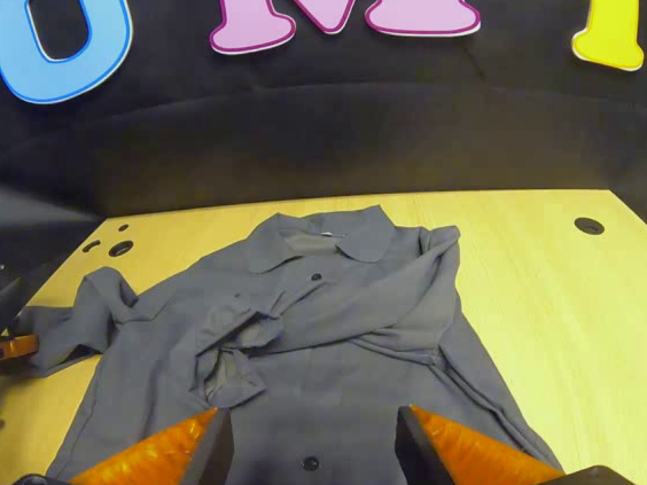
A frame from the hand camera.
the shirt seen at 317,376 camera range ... 348 mm
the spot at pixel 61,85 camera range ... 422 mm
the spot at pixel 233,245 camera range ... 584 mm
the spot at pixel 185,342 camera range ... 393 mm
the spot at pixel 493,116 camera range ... 506 mm
